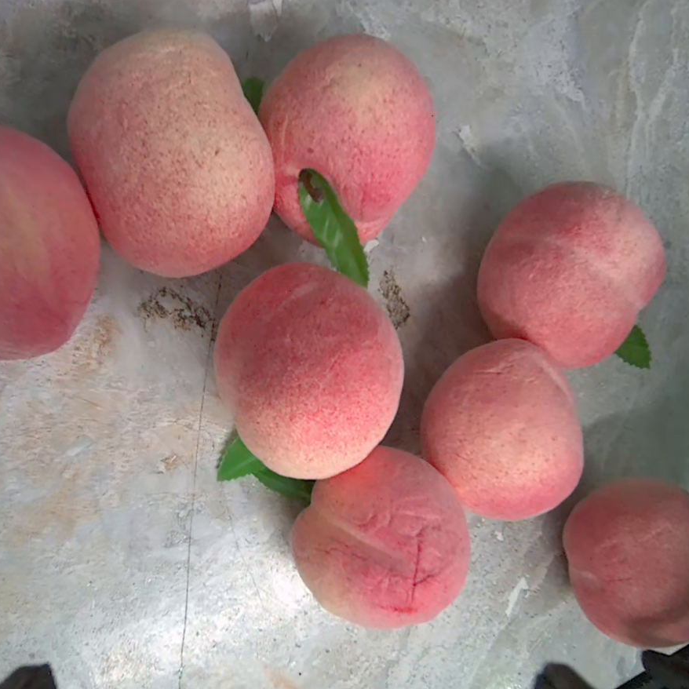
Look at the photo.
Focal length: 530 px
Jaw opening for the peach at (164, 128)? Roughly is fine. 0.06 m
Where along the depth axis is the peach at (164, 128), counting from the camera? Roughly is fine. 0.18 m
